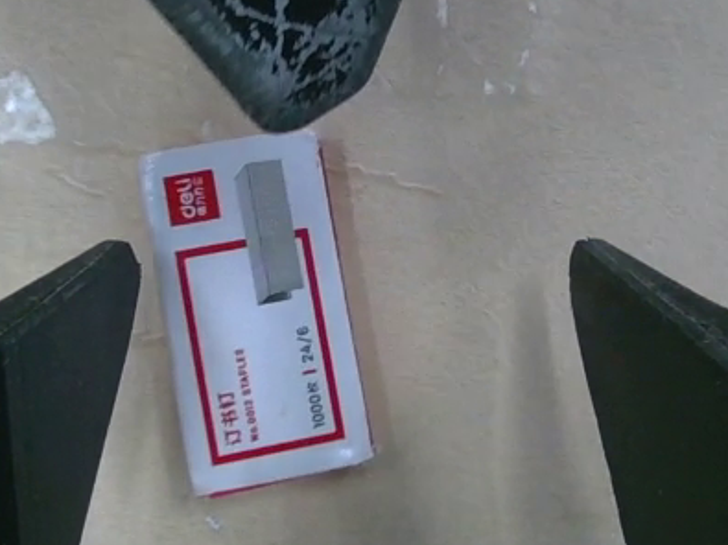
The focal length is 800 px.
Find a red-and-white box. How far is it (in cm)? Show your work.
Pixel: (266, 372)
Edges: (225, 142), (284, 479)
Size in the image = sqrt((284 - 225)^2 + (479 - 142)^2) = 342 px
True size ≈ 6.8 cm
Distance = focal length * true size / size in the image = 800 * 6.8 / 342 = 15.9 cm
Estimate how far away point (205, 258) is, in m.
0.159
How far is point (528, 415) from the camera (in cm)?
18.0
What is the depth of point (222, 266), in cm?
15.9
